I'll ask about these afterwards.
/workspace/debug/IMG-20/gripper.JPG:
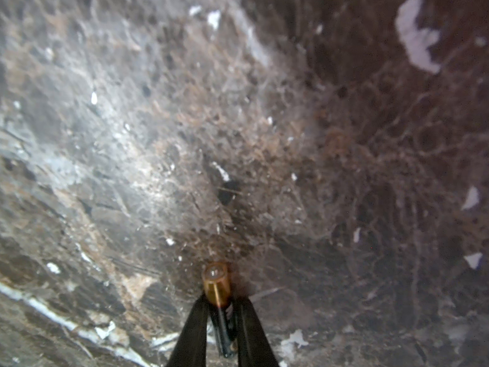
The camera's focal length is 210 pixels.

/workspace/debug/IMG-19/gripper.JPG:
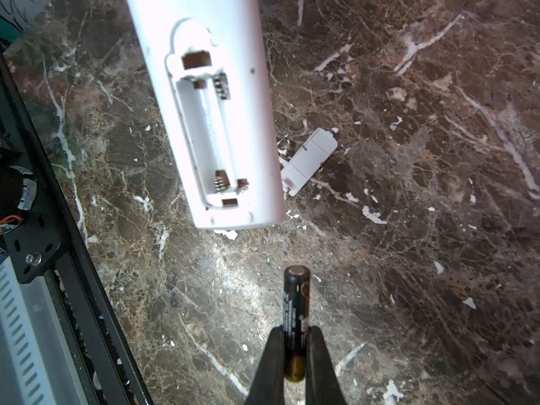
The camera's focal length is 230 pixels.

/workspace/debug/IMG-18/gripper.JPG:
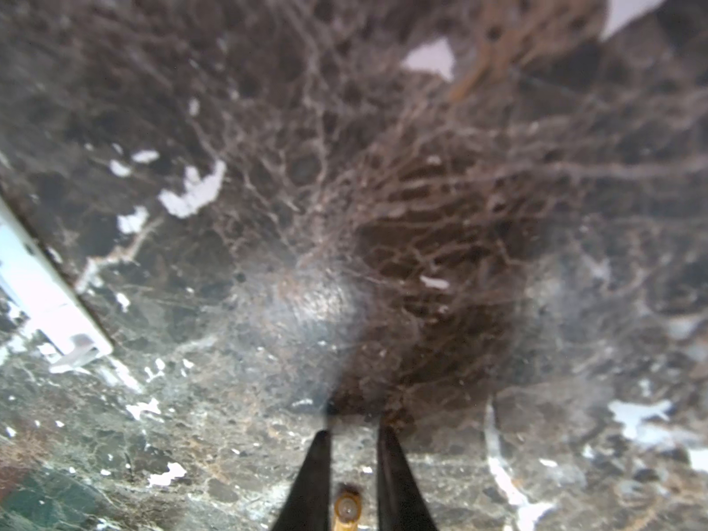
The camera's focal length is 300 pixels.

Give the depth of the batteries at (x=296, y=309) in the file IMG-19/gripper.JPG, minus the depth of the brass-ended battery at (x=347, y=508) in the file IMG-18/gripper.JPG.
-0.030 meters

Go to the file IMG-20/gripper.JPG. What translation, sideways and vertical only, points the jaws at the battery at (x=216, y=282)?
0.001 meters left; 0.019 meters up

